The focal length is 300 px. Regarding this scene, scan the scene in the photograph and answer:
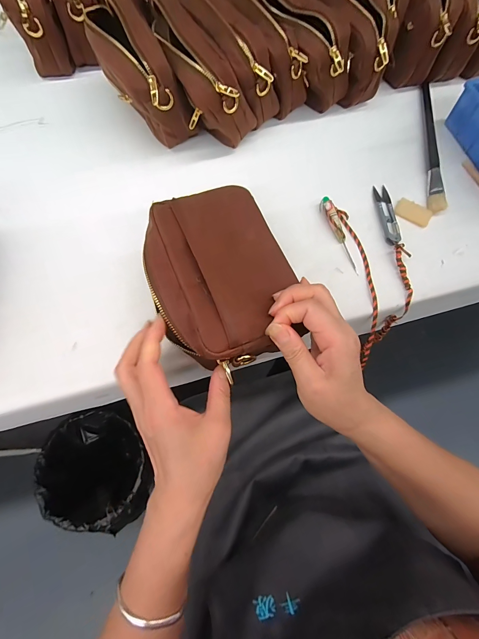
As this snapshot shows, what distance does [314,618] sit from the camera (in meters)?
0.231

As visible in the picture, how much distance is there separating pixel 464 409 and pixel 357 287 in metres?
1.461

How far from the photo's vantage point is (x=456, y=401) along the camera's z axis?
141.2 cm

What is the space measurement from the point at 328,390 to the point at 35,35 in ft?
2.105

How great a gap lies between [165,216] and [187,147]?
0.220 metres

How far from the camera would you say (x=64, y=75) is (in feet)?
1.660

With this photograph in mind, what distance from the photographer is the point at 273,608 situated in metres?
0.250

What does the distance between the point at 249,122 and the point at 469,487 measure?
19.75 inches

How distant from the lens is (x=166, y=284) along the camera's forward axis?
0.881ft

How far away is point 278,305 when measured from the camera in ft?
0.850

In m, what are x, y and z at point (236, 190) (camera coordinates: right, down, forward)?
(-0.003, -0.149, 0.341)

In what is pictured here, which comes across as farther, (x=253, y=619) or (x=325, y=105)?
(x=325, y=105)

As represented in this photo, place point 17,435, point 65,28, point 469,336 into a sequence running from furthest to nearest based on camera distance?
point 469,336, point 17,435, point 65,28

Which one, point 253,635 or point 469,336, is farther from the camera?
point 469,336

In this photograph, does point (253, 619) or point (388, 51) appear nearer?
point (253, 619)

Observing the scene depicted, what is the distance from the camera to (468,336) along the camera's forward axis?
4.245 ft

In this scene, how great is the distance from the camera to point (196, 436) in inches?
9.47

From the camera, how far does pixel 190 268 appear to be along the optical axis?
0.906ft

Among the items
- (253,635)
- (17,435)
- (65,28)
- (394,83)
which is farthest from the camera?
(17,435)

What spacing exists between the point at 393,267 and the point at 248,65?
315 millimetres

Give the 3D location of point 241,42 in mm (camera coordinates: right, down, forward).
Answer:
(2, -345, 361)

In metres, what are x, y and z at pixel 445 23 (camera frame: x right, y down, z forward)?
(0.309, -0.446, 0.433)

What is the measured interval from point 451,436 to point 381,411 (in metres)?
1.571
